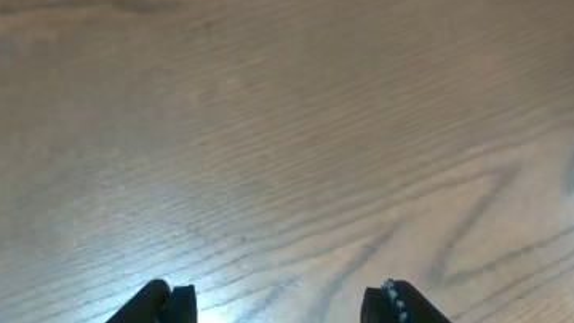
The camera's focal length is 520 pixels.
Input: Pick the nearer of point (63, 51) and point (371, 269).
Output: point (63, 51)
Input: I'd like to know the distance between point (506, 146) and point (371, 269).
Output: 13.8cm
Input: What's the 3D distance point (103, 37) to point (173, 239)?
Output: 12.2cm
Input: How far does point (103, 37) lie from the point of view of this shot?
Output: 28.8cm
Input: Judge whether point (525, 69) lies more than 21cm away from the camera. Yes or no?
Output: yes
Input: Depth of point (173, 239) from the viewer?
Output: 30.4cm
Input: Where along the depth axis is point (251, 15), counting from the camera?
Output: 31.6cm
